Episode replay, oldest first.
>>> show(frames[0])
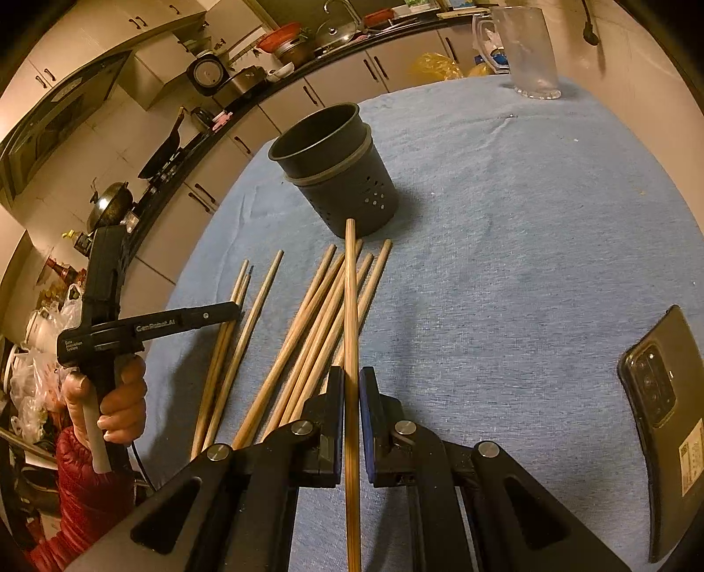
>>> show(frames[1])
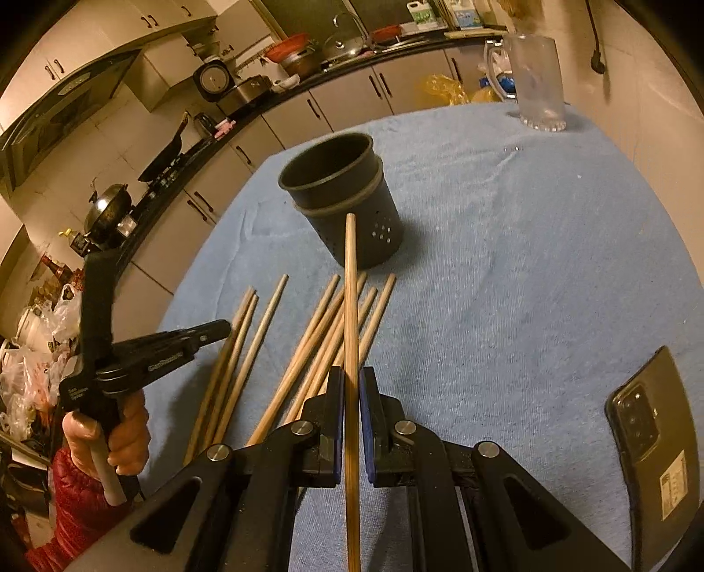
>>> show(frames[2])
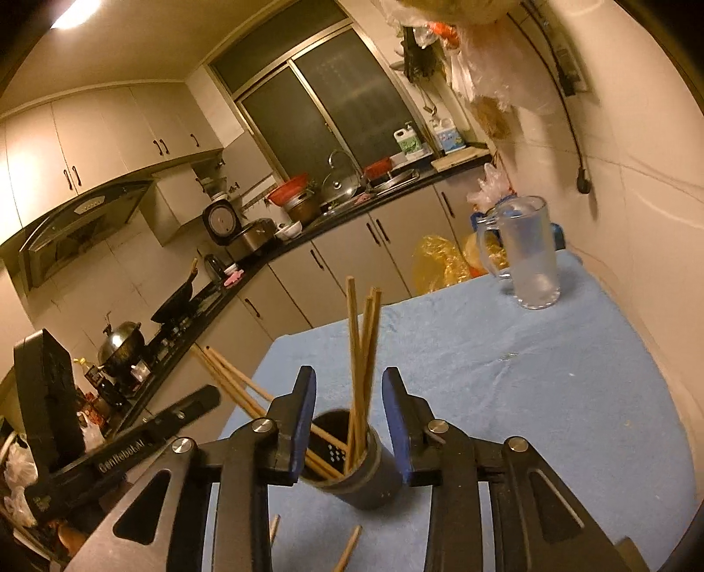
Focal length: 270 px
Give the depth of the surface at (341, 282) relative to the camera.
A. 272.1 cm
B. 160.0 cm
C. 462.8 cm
B

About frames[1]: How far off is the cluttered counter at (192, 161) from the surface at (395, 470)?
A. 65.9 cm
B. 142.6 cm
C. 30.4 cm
B

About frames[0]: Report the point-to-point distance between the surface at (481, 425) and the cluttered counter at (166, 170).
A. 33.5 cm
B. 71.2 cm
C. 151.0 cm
C

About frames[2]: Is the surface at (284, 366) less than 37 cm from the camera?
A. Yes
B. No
B

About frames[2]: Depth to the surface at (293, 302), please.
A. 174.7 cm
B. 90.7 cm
A

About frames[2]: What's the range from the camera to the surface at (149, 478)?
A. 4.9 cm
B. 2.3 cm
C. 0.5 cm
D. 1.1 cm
A

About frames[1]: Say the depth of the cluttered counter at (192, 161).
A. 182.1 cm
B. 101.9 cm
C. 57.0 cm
B

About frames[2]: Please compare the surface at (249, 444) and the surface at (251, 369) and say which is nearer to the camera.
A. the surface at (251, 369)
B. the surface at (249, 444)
B

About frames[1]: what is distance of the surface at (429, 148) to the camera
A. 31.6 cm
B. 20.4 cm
A

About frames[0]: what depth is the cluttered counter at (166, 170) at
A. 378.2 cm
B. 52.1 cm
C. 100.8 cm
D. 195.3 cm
C

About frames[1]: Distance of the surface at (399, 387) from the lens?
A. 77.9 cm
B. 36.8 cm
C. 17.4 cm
C

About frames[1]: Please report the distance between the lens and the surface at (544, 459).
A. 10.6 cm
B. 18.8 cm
A

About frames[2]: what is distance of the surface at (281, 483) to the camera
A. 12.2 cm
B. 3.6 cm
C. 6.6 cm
C

